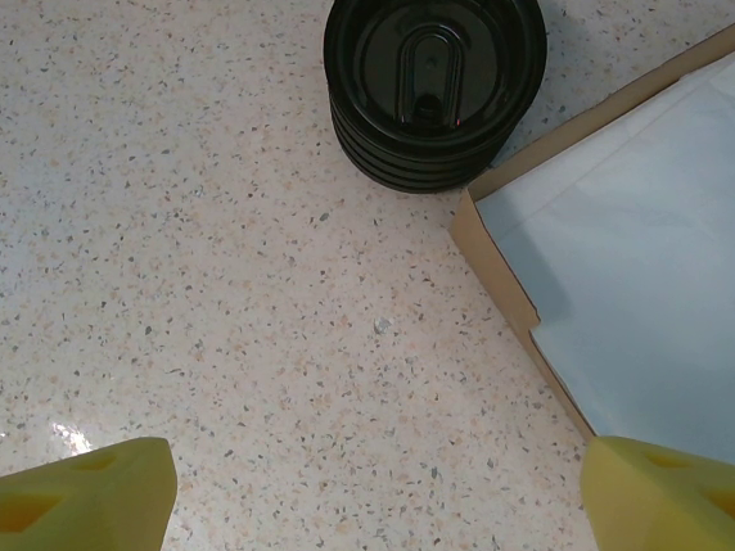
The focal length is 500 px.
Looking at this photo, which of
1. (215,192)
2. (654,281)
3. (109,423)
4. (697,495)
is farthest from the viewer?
(215,192)

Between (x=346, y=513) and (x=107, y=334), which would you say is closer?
(x=346, y=513)

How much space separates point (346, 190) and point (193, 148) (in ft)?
0.286

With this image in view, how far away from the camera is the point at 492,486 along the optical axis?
23.1 cm

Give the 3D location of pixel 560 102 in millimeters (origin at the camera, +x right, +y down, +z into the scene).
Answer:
(105, -95, 272)

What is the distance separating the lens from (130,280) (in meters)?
0.257

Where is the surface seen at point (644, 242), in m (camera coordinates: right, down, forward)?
(0.124, -0.015, 0.223)

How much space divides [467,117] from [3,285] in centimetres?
24.6

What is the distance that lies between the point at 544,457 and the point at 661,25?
0.810 feet

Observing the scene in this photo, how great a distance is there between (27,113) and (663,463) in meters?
0.334

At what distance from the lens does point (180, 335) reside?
250mm

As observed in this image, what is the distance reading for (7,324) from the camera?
0.254 m

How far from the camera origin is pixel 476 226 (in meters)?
0.209

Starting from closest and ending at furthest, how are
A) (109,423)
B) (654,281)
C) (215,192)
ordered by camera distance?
(654,281) < (109,423) < (215,192)

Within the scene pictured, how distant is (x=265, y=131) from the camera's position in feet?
0.896

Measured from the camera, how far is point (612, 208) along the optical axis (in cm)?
22.9

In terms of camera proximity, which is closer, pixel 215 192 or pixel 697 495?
pixel 697 495

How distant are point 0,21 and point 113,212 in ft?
0.475

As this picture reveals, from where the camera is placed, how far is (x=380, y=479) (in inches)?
9.17

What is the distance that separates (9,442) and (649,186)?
0.326 m

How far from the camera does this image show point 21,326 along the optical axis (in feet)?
0.830

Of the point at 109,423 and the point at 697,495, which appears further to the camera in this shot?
the point at 109,423

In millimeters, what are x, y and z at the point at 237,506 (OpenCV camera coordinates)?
(-60, 107, 232)
